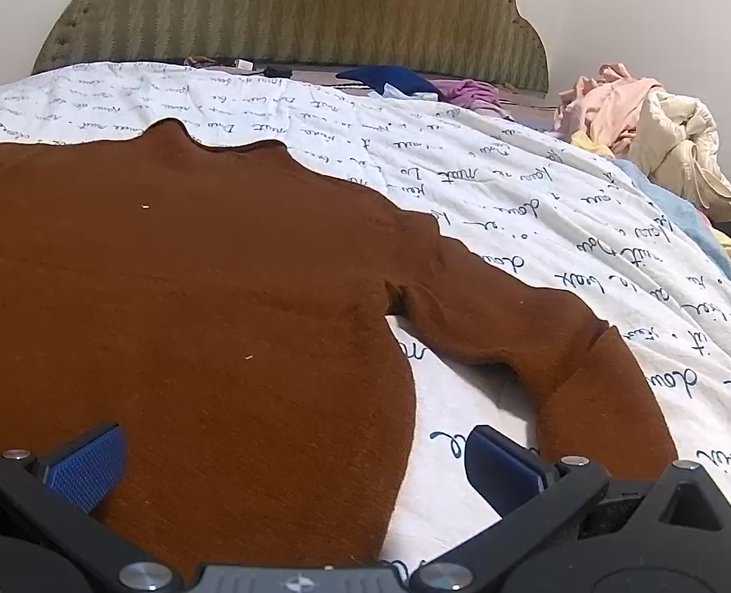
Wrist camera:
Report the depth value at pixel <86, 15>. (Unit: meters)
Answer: 1.034 meters
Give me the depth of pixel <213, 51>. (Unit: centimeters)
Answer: 130.1 centimeters
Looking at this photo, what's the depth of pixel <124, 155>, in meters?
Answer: 0.439 meters
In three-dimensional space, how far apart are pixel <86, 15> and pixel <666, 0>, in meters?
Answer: 2.180 meters
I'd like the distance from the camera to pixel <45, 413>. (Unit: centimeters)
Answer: 17.8 centimeters
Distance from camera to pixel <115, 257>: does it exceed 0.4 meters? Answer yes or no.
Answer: no
